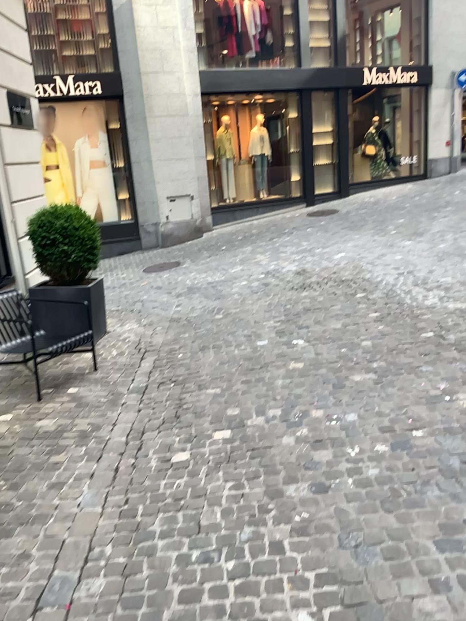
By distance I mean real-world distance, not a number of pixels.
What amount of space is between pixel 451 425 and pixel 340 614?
5.01ft

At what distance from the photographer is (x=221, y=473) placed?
119 inches

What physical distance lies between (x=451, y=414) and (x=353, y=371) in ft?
3.25

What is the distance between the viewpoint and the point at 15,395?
4.49 m

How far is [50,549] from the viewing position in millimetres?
2562

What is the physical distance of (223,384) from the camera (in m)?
4.30

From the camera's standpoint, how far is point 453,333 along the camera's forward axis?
4672 millimetres

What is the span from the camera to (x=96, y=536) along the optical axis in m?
2.63

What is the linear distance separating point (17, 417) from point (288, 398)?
6.22 feet

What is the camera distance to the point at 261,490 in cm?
281

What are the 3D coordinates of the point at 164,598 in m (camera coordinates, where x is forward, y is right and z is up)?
(2.16, -0.26, -1.08)

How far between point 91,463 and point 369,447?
1575 mm

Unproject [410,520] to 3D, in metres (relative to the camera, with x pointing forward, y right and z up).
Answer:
(2.41, 0.74, -0.88)

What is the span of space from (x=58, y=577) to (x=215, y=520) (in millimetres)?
693

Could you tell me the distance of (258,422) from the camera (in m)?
3.56

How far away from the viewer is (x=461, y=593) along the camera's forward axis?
1975 mm

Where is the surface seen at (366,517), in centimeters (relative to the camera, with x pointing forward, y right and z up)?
(247, 58, -89)
